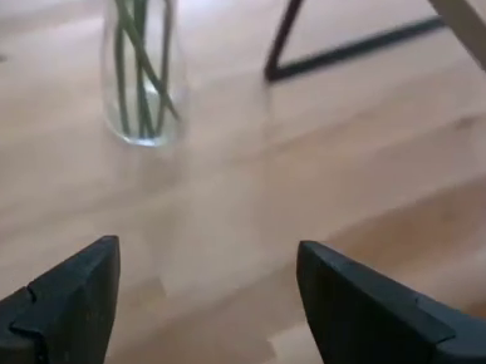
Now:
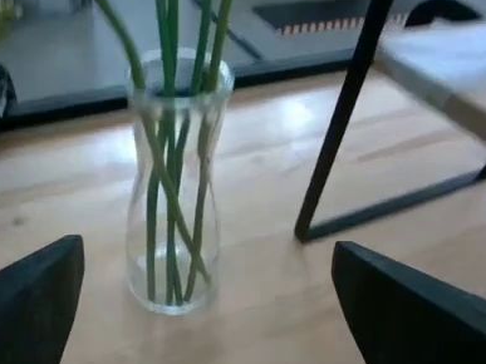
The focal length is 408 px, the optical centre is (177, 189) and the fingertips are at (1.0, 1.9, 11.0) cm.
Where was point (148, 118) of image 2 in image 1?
out of view
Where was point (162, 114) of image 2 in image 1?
out of view
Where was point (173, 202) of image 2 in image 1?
[140, 50]
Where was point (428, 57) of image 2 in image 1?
out of view
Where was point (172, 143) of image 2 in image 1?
out of view
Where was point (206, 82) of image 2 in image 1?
out of view
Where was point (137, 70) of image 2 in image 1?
out of view
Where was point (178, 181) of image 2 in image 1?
[143, 29]
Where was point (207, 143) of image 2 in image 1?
out of view
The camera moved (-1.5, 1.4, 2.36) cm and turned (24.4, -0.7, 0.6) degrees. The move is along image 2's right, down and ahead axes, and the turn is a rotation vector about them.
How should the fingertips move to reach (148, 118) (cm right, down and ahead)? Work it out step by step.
Same point in image 1: out of view, so can't triangulate
Estimated depth ≈ 16.5 cm
Right of the camera = (x - centre x) × depth / focal length = (148 - 177) × 16.5 / 408 = -1.2 cm
Down from the camera = (y - centre y) × depth / focal length = (118 - 189) × 16.5 / 408 = -2.9 cm
From the fingertips = (right, down, depth) - fingertips = (-1.2, -2.9, 16.5) - (1.0, 1.9, 11.0) = (-2.2, -4.8, 5.5) cm
Would closing now pinch that exact spot? no
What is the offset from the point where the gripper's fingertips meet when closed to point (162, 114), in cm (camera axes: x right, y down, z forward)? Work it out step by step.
Same point in image 1: out of view, so can't triangulate
Estimated depth ≈ 16.1 cm
Right of the camera = (x - centre x) × depth / focal length = (162 - 177) × 16.1 / 408 = -0.6 cm
Down from the camera = (y - centre y) × depth / focal length = (114 - 189) × 16.1 / 408 = -3.0 cm
From the fingertips = (right, down, depth) - fingertips = (-0.6, -3.0, 16.1) - (1.0, 1.9, 11.0) = (-1.6, -4.9, 5.1) cm
Would closing now pinch that exact spot? no
